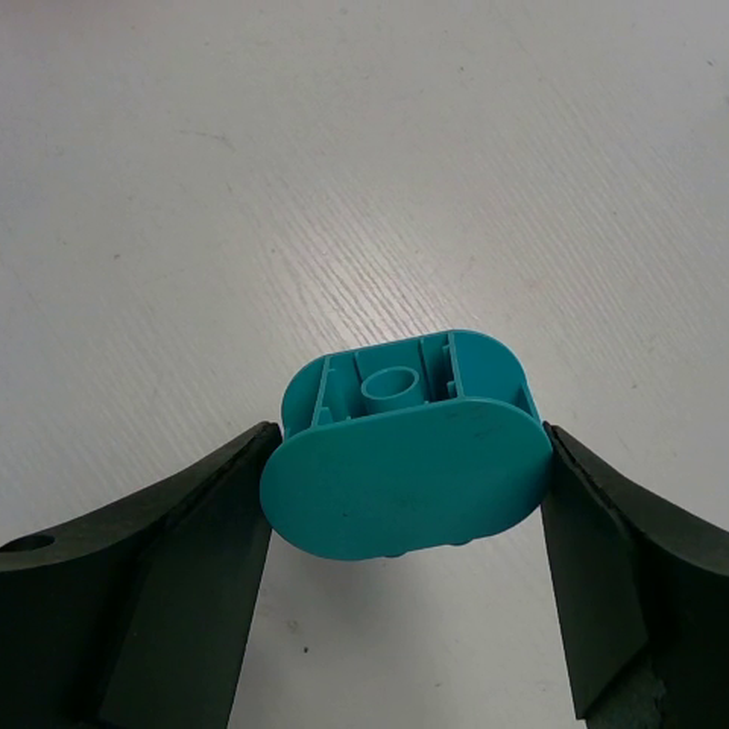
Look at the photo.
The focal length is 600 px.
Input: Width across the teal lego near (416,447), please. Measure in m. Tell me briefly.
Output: About 0.057 m, judging by the image.
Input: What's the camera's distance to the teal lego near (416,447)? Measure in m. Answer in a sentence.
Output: The teal lego near (416,447) sits about 0.120 m away.
